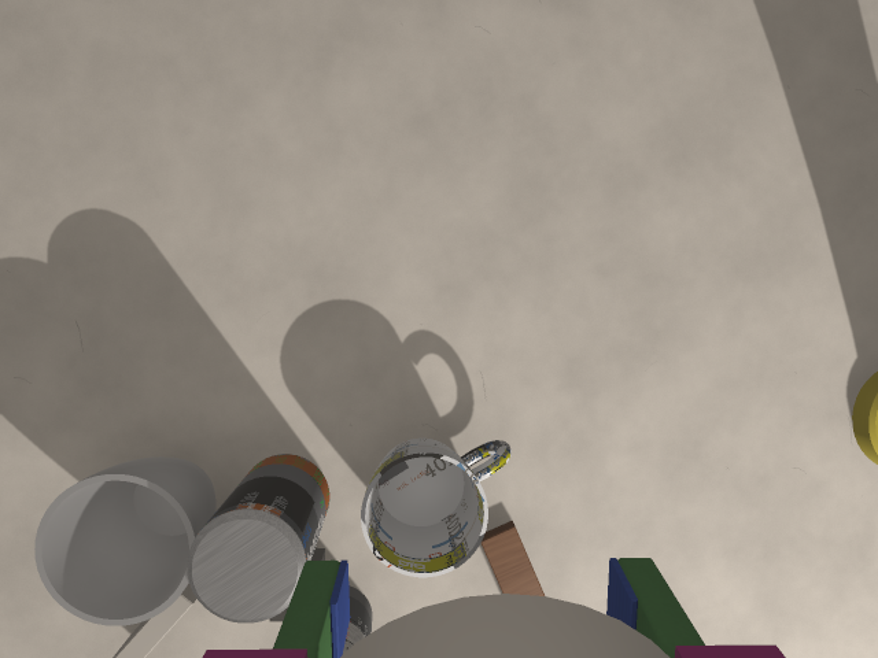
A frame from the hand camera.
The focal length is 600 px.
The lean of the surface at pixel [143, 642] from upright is 89°.
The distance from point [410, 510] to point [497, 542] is 7.0 centimeters.
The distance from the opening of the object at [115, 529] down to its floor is 8.8 centimeters.
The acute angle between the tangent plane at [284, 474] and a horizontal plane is 90°.
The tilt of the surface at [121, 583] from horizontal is 83°.
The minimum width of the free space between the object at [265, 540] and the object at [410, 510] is 2.8 centimeters.
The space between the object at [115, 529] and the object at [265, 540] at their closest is 0.4 centimeters.
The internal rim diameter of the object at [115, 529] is 8.6 centimeters.
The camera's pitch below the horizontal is 85°.
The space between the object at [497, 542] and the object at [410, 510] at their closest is 2.5 centimeters.
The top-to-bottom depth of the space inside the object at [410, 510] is 6.2 centimeters.
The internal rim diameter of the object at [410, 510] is 7.8 centimeters.
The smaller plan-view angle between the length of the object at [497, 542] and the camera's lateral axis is 67°.
